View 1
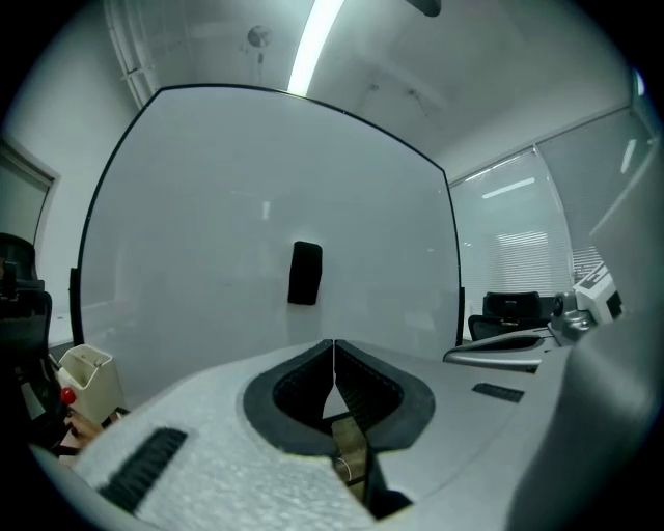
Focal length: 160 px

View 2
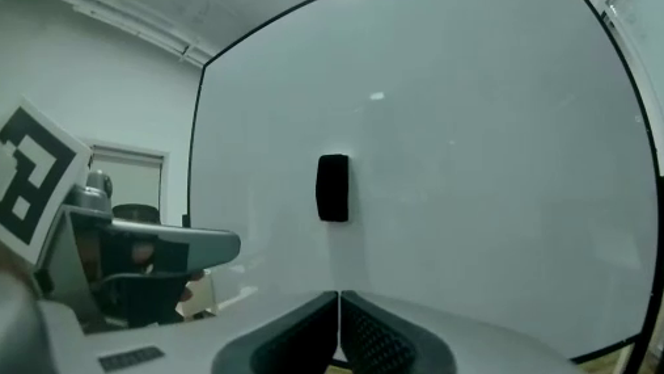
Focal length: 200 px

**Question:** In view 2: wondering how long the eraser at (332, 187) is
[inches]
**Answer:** I'd say 4.4 inches.

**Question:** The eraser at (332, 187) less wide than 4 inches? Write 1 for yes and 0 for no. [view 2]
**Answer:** 1

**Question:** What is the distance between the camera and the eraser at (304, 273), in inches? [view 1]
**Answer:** I'd estimate 10.4 inches.

